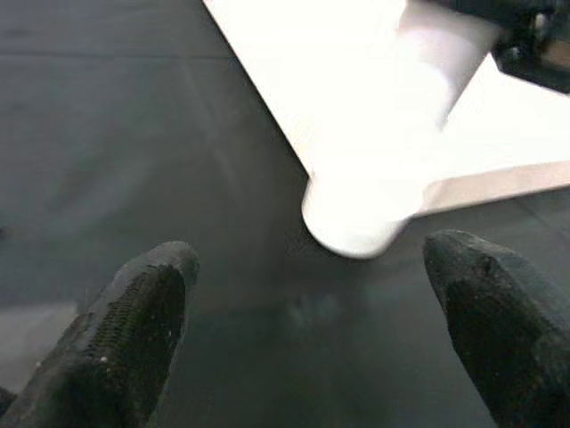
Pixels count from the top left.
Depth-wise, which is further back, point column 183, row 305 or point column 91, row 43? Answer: point column 91, row 43
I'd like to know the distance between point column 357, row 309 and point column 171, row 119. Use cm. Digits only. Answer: 17.9
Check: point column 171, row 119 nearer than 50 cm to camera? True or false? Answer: True
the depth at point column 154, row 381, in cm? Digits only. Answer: 7.2
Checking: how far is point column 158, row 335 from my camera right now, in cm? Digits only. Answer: 7.3
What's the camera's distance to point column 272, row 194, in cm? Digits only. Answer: 23.0
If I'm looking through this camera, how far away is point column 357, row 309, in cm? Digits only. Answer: 19.2
